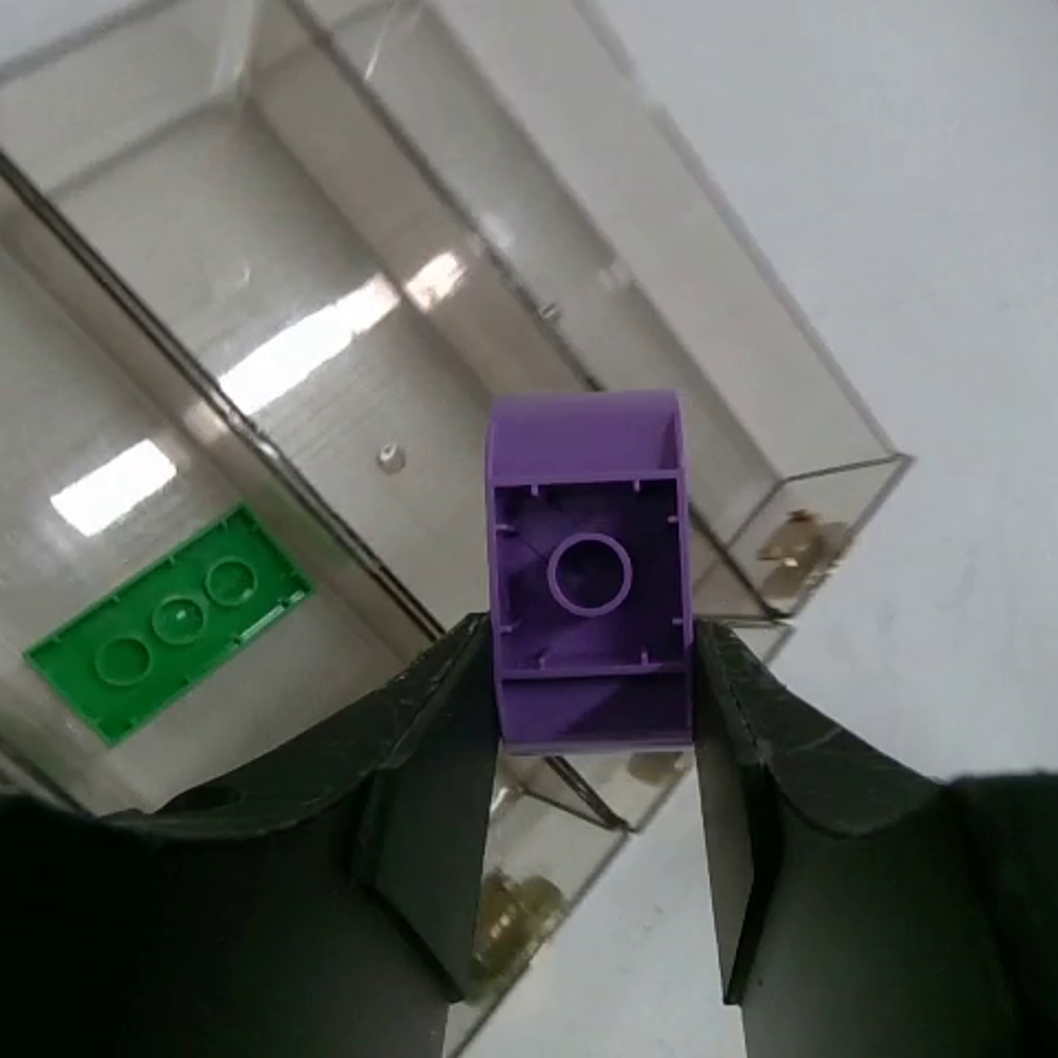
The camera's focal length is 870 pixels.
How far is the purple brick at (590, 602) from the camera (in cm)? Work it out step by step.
Actual size ≈ 5.8 cm
Edges: (582, 395), (597, 748)
Apparent size = sqrt((597 - 582)^2 + (748 - 395)^2) = 353 px
Depth = focal length * actual size / apparent size = 870 * 5.8 / 353 = 14.3 cm
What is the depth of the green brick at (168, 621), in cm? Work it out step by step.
Actual size ≈ 3.1 cm
Edges: (137, 579), (208, 674)
Apparent size = sqrt((208 - 137)^2 + (674 - 579)^2) = 119 px
Depth = focal length * actual size / apparent size = 870 * 3.1 / 119 = 22.7 cm
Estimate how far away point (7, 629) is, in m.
0.217
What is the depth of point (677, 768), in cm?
25.6
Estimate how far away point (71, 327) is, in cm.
22.8
